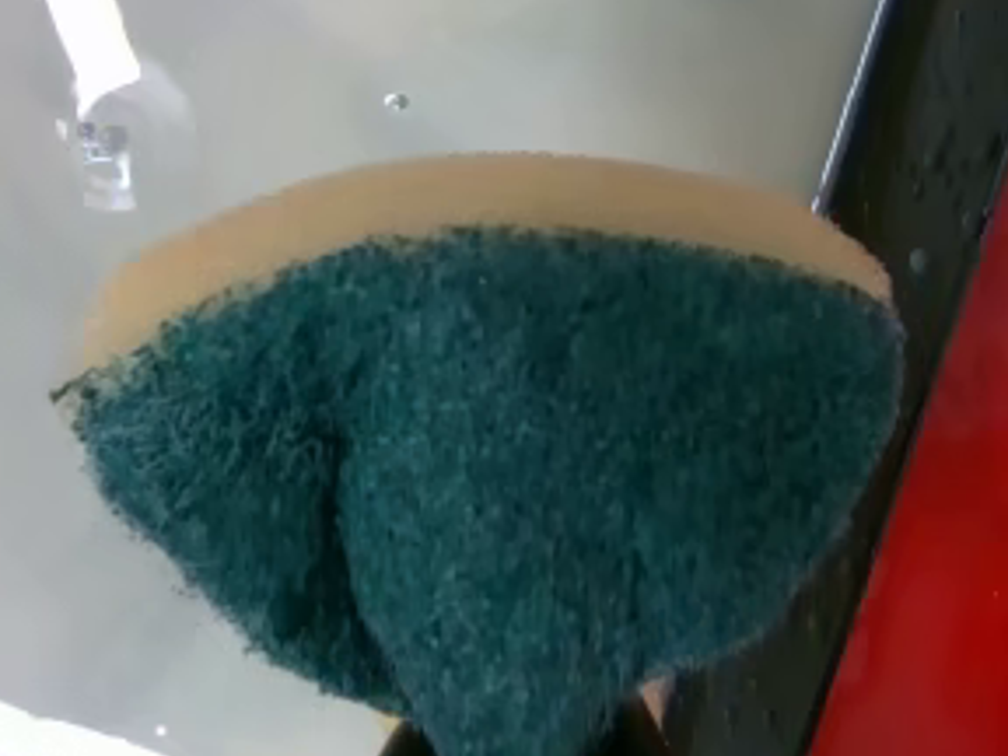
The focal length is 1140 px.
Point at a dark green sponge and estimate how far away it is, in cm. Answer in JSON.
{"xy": [488, 453], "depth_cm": 7.4}
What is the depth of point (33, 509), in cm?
17.3
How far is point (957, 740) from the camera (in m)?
0.18
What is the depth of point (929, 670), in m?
0.18
